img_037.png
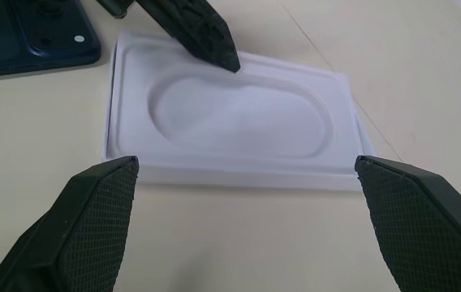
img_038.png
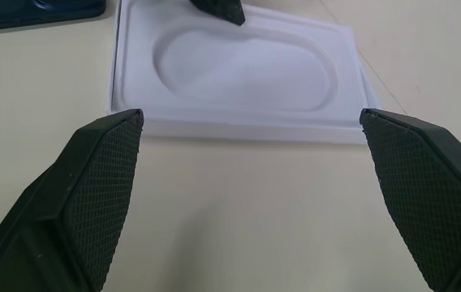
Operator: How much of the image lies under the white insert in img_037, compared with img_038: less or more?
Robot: less
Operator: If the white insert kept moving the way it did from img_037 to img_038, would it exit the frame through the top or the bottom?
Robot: the top
